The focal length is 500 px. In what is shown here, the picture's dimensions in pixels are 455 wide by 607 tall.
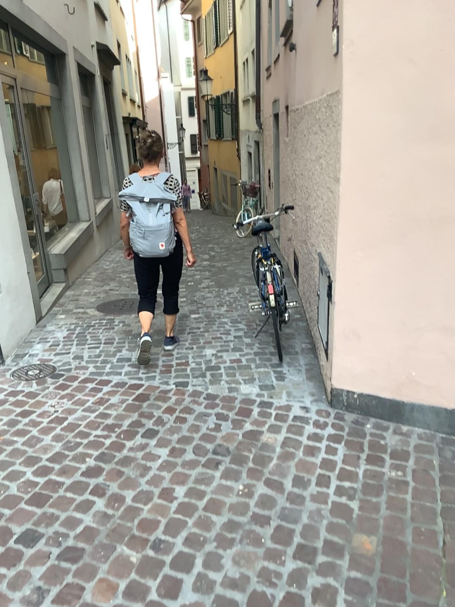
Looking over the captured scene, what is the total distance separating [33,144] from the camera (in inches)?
188

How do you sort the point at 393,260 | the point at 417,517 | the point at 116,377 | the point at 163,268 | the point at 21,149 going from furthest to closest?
1. the point at 21,149
2. the point at 163,268
3. the point at 116,377
4. the point at 393,260
5. the point at 417,517

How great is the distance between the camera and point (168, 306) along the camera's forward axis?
3.75 meters

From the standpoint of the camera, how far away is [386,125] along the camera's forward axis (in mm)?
2309

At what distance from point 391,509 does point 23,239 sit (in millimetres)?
3518

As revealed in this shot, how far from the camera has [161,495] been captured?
2188 mm

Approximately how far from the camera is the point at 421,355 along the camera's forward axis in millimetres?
2570

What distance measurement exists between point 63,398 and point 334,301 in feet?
5.45

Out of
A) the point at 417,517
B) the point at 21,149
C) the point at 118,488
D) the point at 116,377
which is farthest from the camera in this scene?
the point at 21,149

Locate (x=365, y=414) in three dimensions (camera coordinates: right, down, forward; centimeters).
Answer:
(75, 64, 272)

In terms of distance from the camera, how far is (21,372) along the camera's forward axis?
3322 millimetres

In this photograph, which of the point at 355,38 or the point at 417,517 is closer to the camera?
the point at 417,517

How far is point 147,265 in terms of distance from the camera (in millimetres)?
3541

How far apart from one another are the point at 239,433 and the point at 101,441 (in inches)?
27.6

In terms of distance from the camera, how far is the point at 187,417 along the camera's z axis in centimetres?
276

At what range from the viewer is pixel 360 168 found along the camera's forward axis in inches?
95.5

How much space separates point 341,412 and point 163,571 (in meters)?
1.31

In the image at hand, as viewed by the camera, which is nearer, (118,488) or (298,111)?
(118,488)

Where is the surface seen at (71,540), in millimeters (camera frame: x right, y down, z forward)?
(-604, 947, 1953)

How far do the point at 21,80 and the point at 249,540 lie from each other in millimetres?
4207

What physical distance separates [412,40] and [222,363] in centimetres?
216

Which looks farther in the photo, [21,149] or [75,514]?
[21,149]

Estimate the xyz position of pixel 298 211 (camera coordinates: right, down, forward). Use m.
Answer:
(0.60, -0.72, 4.19)
